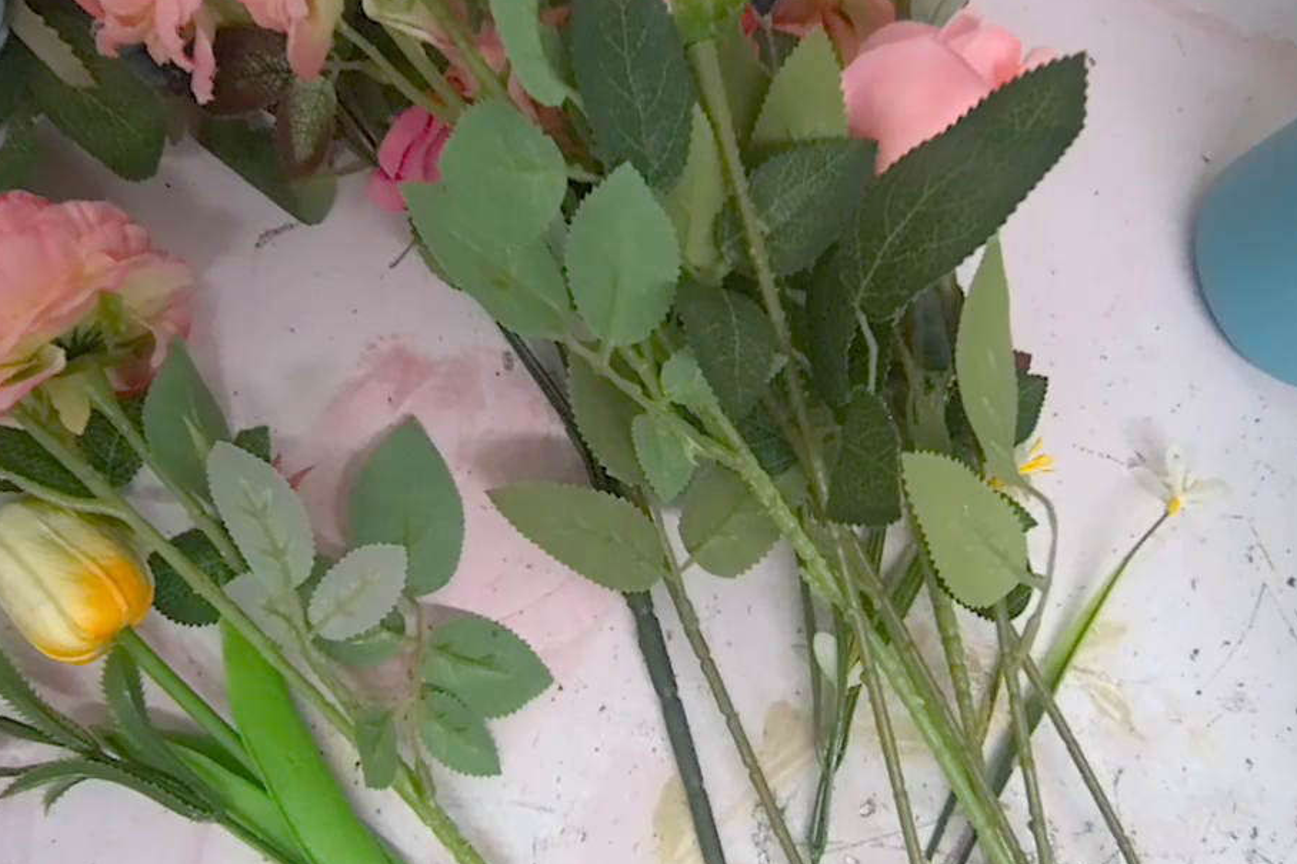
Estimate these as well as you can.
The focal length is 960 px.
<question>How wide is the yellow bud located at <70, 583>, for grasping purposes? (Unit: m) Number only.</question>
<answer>0.043</answer>
